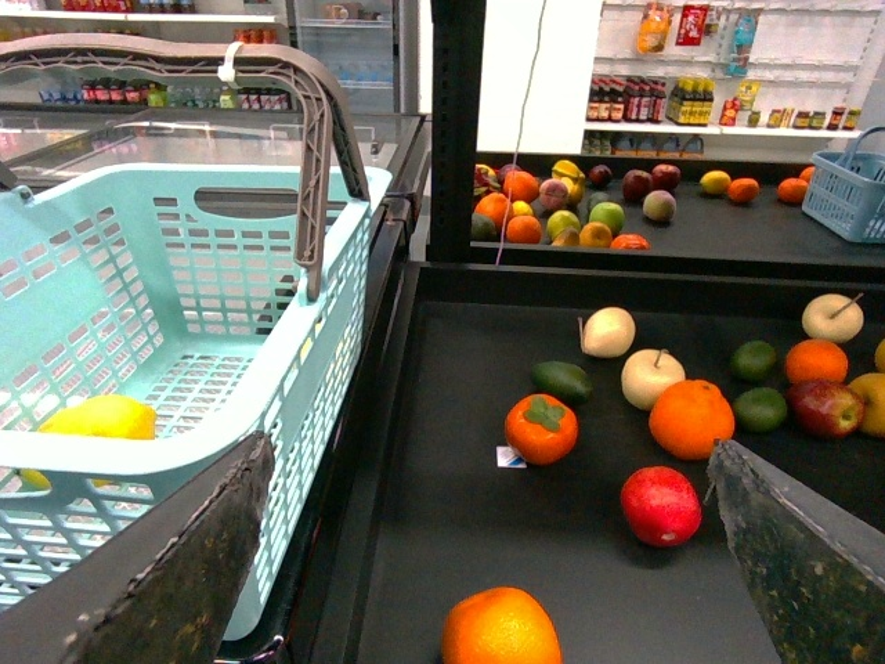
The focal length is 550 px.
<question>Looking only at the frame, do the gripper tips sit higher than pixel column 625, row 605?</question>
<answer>Yes.</answer>
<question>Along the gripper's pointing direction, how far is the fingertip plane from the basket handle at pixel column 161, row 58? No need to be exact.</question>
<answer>25 cm.</answer>
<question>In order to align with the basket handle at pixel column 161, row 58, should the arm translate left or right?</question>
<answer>Left.</answer>
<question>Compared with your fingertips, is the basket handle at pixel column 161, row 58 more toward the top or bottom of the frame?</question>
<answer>Top.</answer>
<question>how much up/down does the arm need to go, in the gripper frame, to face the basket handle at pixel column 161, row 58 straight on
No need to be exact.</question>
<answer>5 cm up.</answer>
